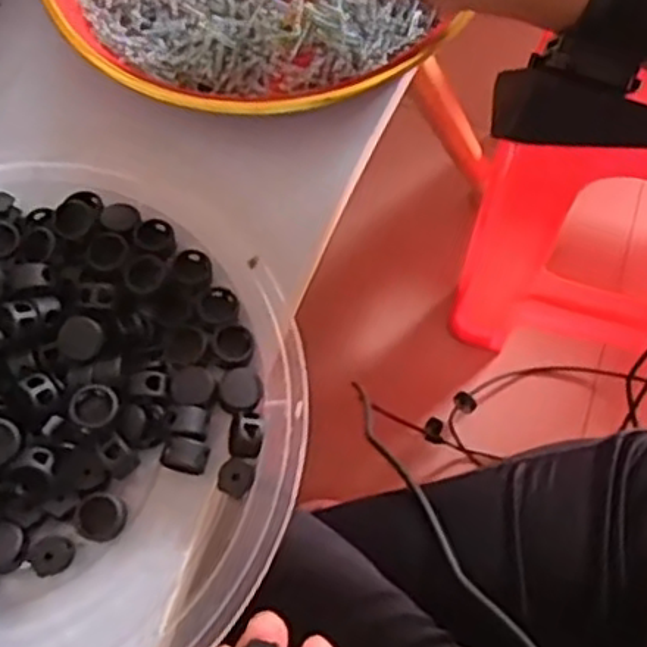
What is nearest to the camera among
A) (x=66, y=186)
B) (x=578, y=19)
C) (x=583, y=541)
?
(x=578, y=19)

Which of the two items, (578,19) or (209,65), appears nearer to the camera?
(578,19)

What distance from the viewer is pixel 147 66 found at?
37.8 centimetres

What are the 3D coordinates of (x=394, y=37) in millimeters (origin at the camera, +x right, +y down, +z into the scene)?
(32, -129, 372)

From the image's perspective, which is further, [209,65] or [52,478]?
[209,65]

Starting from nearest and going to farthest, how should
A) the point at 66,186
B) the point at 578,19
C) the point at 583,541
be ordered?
the point at 578,19
the point at 66,186
the point at 583,541

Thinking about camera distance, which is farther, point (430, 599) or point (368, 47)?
point (430, 599)

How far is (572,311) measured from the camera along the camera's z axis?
0.894 metres

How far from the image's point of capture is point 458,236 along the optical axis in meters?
1.041

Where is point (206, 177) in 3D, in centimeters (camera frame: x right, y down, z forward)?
(-5.1, -6.5, 37.2)

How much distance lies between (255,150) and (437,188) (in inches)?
26.34

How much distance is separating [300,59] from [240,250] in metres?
0.099

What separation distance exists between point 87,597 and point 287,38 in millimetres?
249

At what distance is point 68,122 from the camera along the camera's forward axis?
38.9 centimetres

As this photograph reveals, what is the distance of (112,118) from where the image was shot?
1.280 ft

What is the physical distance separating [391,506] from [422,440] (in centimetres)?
53.4

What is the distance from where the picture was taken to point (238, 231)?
35.6cm

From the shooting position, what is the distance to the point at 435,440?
989 mm

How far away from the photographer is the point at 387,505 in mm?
463

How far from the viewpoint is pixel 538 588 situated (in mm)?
426

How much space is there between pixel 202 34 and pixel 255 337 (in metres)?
0.148

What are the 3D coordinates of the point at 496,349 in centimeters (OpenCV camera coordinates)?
(21.6, 3.0, 104.1)

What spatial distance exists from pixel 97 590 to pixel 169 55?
0.227 meters
